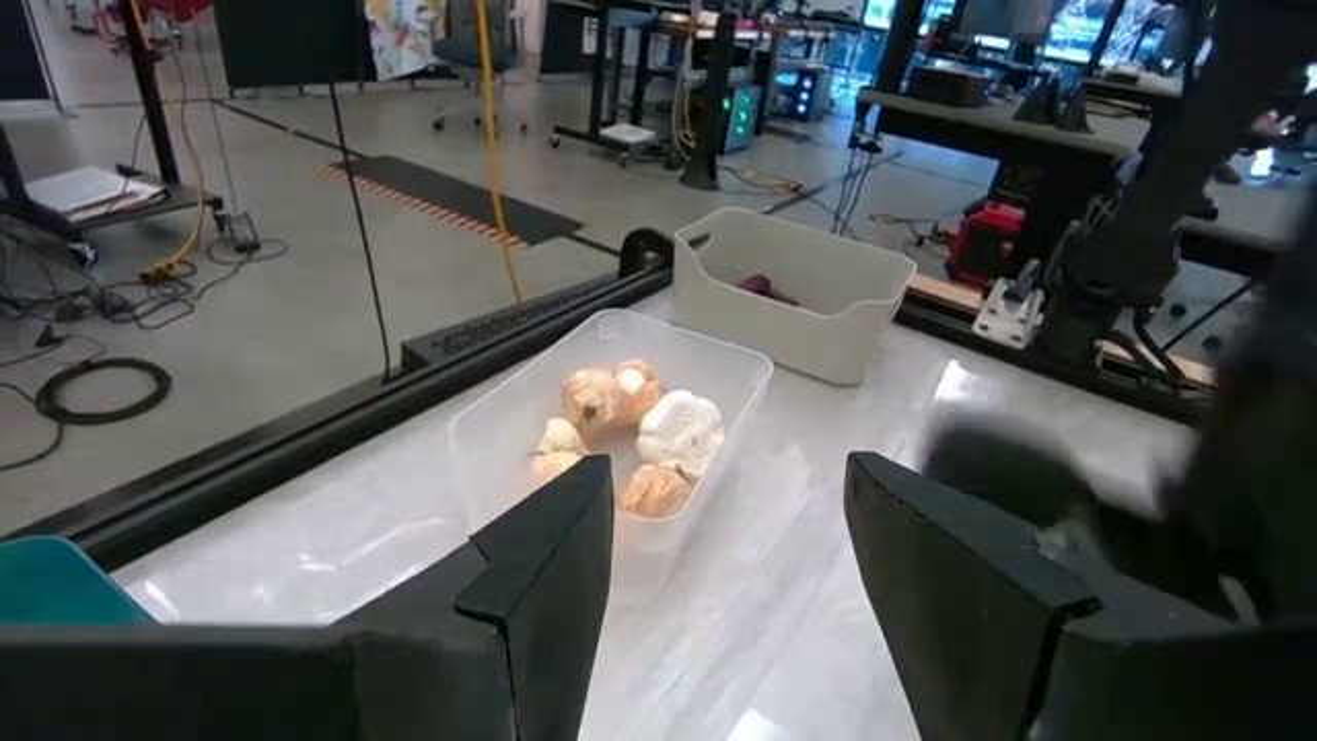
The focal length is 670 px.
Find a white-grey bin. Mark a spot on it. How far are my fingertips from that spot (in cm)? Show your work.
Where the fingertips would meet: at (725, 493), depth ≈ 11.0 cm
White-grey bin: at (844, 276), depth ≈ 63.5 cm
Forward = object depth − fingertip depth = 63.5 − 11.0 = 52.5 cm
Right of the fingertips ≈ 16.2 cm
Down from the fingertips ≈ -11.4 cm
Straight-line distance = √(forward² + right² + down²) = √(52.5² + 16.2² + (-11.4)²) = 56.1 cm
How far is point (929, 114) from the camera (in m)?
1.169
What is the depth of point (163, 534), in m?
0.328
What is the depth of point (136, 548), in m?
0.319
